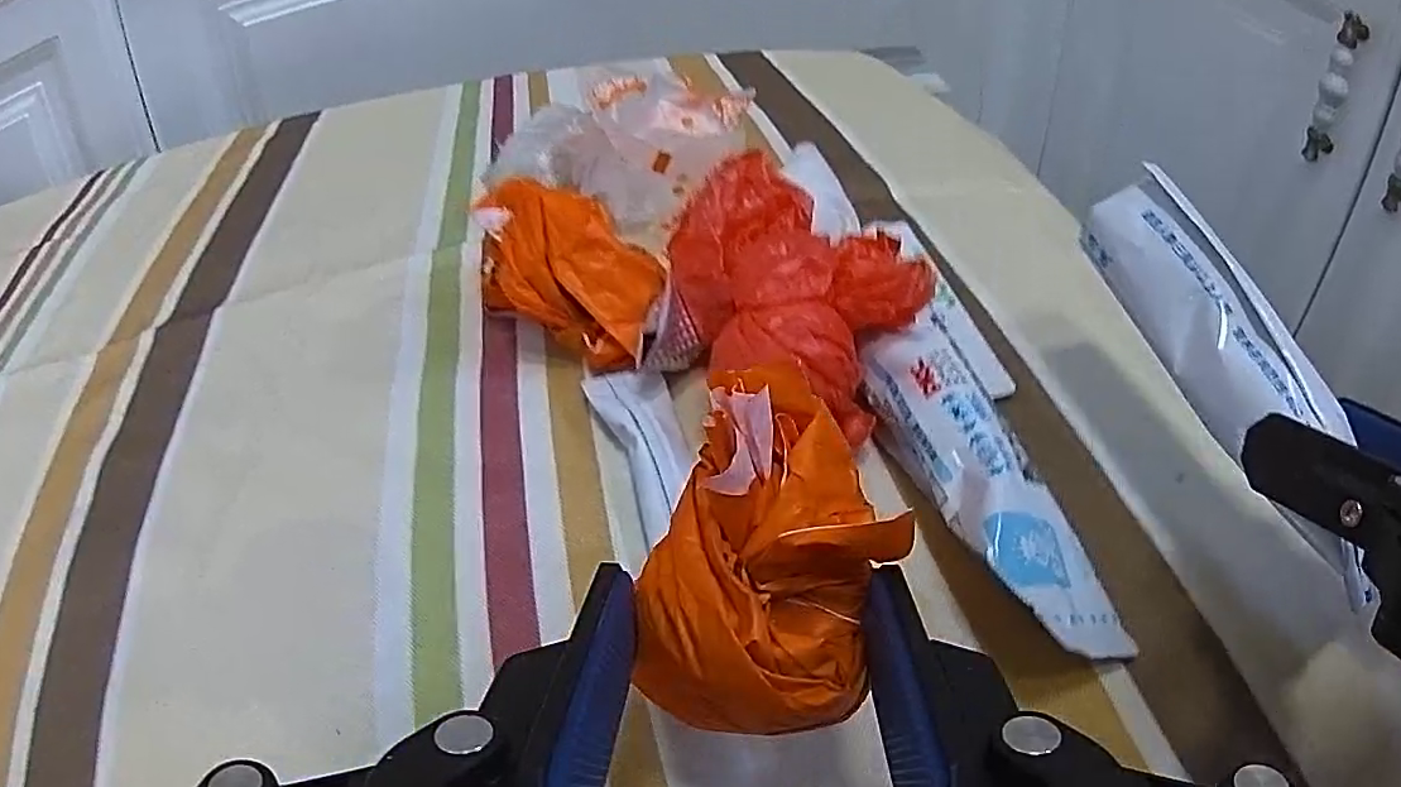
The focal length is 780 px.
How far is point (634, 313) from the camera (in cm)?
22.2
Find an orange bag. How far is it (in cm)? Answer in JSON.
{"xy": [753, 586], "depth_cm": 11.5}
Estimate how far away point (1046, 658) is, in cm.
16.7
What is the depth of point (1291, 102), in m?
0.461
